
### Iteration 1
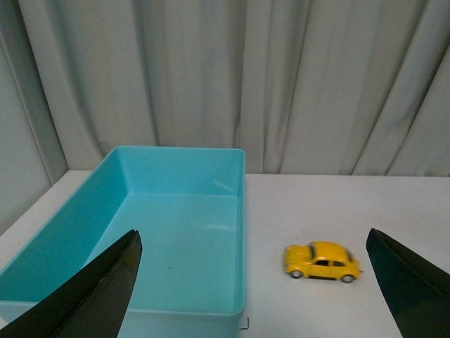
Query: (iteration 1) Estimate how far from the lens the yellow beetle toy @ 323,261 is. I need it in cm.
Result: 38 centimetres

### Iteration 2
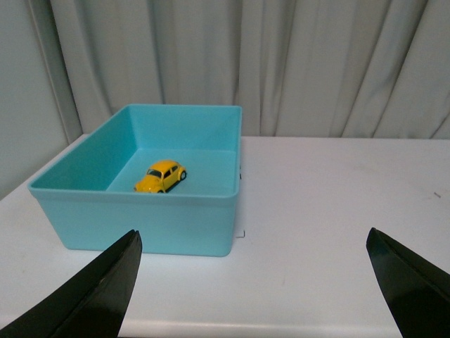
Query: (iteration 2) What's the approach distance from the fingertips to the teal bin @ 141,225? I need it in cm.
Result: 18 centimetres
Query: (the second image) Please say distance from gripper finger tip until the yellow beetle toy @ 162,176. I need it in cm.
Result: 38 centimetres
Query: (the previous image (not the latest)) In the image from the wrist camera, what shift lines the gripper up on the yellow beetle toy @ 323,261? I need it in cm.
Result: right by 12 centimetres / down by 22 centimetres
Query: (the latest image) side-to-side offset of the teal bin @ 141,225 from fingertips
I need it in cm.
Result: left by 11 centimetres
